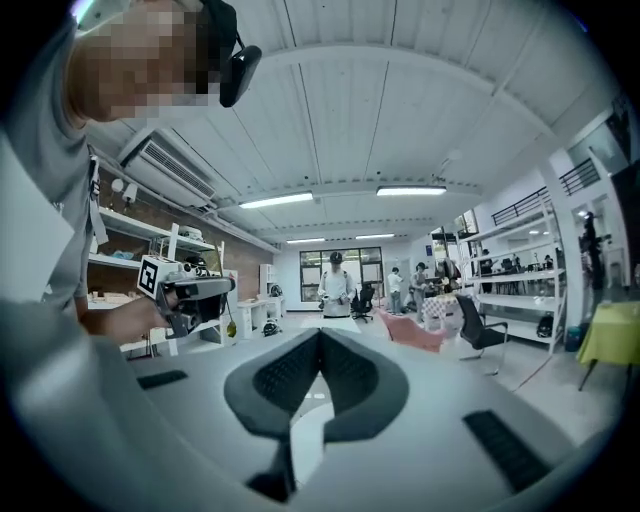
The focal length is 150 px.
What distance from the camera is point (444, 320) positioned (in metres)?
1.915

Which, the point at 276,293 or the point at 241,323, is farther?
the point at 276,293

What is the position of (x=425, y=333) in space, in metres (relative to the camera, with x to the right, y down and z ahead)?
(1.023, 0.772, 1.214)

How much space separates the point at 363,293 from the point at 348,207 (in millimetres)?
2211

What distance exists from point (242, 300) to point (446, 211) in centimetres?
591.3

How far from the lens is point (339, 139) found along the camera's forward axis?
150.3 centimetres

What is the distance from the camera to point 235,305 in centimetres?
264.2

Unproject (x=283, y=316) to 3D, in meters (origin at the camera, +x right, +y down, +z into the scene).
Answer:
(-1.279, 2.147, 4.962)

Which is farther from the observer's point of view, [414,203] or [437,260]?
[437,260]

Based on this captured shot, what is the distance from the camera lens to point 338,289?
181.8 cm

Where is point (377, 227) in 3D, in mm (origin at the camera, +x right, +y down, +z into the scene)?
(1571, -743, 4020)

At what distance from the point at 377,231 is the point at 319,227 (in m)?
1.768

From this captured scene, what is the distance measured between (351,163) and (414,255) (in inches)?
177.56

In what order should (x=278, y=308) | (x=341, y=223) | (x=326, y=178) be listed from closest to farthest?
(x=326, y=178)
(x=341, y=223)
(x=278, y=308)

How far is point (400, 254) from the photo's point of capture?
5033 mm

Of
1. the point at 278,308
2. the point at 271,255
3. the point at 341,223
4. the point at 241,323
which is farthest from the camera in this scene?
the point at 271,255

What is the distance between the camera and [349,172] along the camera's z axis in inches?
82.03

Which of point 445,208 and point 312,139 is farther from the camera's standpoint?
point 445,208

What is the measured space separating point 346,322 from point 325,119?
2144mm

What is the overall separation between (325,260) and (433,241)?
172.60 inches

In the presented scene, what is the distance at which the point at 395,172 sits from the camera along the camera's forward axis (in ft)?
6.683

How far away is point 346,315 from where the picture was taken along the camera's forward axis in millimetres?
1815

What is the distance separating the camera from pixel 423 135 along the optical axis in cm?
131.6
